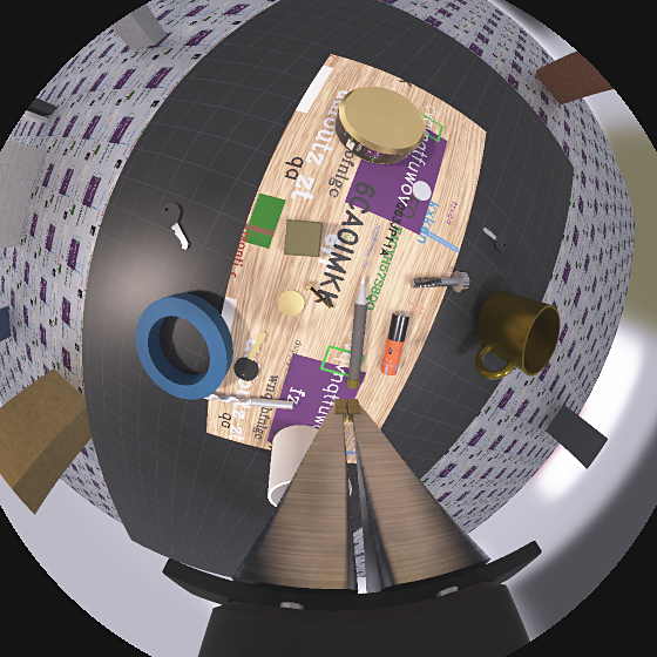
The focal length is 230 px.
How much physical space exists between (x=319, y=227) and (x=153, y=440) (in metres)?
0.374

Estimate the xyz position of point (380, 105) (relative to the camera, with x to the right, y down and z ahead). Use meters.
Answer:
(0.048, -0.204, 0.138)

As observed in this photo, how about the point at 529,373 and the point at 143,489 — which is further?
the point at 143,489

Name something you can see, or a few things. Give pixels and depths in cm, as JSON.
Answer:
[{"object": "battery", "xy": [394, 343], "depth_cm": 22.7}, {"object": "marker", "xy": [358, 337], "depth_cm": 22.6}, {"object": "bolt", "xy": [317, 293], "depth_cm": 21.5}, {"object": "key", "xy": [249, 363], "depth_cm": 23.1}, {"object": "block", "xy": [303, 238], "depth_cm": 17.7}, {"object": "coin", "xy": [291, 303], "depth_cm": 21.9}]

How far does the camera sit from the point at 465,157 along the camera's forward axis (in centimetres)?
18.9

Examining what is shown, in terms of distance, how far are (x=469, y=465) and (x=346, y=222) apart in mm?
2323

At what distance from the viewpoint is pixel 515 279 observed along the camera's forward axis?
243 millimetres

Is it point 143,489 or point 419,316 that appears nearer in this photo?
point 419,316

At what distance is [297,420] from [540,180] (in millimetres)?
511

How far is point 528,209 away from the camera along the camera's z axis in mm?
214

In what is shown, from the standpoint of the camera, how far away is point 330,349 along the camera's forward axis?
0.240m

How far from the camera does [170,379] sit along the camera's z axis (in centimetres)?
20.7

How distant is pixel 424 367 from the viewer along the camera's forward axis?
0.262 meters

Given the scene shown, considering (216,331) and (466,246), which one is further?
(466,246)

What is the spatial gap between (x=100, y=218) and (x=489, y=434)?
3102mm

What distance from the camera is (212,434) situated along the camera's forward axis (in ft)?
0.852

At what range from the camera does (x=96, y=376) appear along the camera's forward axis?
0.706 ft

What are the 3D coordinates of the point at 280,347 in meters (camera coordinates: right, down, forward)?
(-0.049, 0.020, 0.233)
